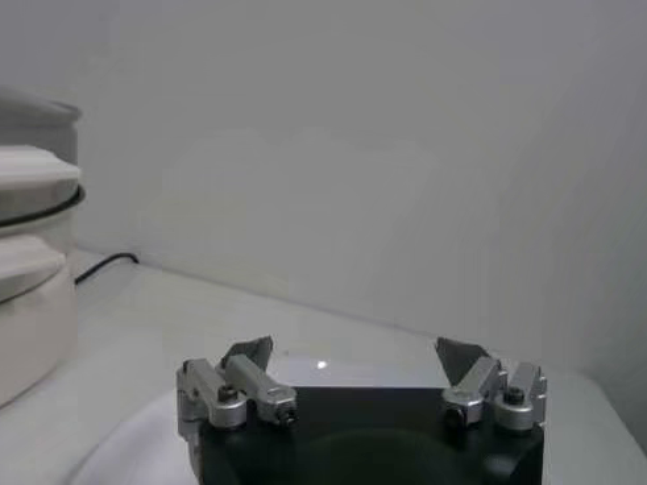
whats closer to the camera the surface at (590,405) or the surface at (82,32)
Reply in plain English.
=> The surface at (590,405) is closest.
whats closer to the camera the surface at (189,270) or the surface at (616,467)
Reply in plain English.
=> The surface at (616,467) is closest.
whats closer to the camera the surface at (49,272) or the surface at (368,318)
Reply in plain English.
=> The surface at (49,272) is closest.
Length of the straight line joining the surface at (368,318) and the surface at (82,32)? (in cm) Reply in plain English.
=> Roughly 53.1 cm in a straight line.
